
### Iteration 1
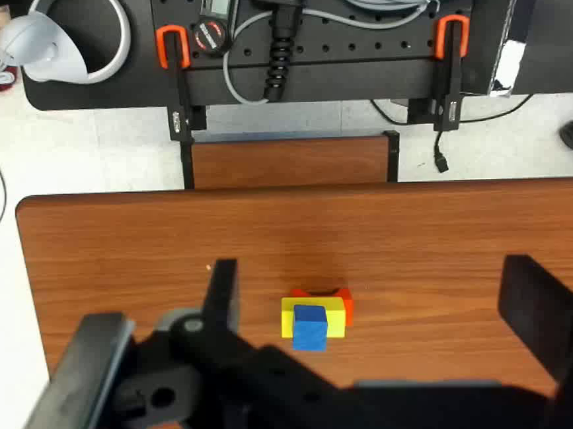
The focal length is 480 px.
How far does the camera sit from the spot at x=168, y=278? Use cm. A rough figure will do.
The z-distance from the camera to the spot at x=168, y=278 is 52 centimeters.

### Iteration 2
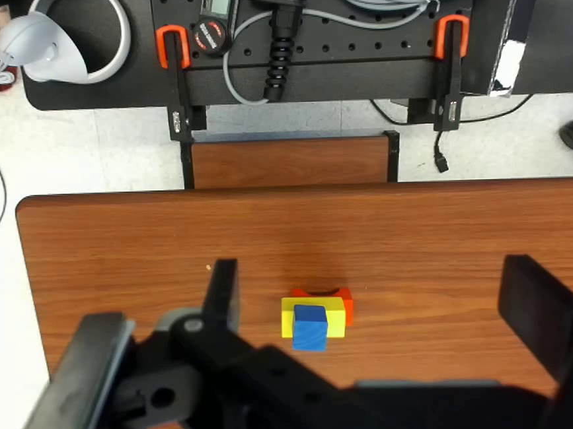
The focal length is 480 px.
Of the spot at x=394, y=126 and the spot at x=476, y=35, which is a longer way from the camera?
Comparing the spot at x=476, y=35 and the spot at x=394, y=126, the more distant object is the spot at x=394, y=126.
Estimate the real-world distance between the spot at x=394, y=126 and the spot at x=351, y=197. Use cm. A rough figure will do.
A string stretched from the spot at x=394, y=126 to the spot at x=351, y=197 would measure 74 centimeters.

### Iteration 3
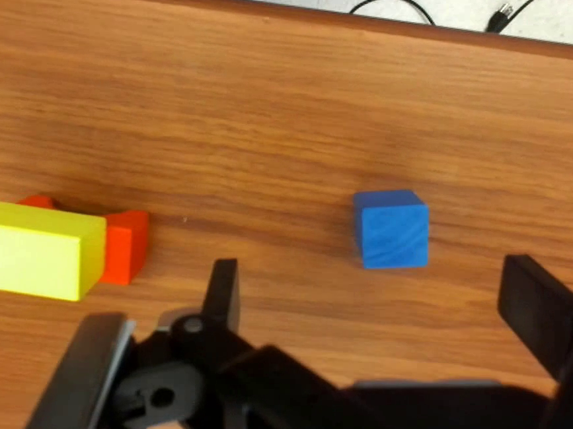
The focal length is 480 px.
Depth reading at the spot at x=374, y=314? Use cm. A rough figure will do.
The spot at x=374, y=314 has a depth from the camera of 27 centimeters.
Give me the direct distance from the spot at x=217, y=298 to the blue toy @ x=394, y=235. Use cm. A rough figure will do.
The estimated distance from the blue toy @ x=394, y=235 to the spot at x=217, y=298 is 12 centimeters.
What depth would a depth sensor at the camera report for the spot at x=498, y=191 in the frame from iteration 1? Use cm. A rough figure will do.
The distance from the camera to the spot at x=498, y=191 in the frame from iteration 1 is 49 centimeters.
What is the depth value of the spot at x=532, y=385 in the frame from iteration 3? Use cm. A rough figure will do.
Relative to the camera, the spot at x=532, y=385 in the frame from iteration 3 sits at a depth of 28 centimeters.
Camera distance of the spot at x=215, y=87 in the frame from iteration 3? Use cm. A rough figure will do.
The camera is separated from the spot at x=215, y=87 in the frame from iteration 3 by 24 centimeters.
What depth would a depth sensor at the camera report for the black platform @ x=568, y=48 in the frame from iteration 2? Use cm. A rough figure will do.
The depth at the black platform @ x=568, y=48 in the frame from iteration 2 is 46 centimeters.
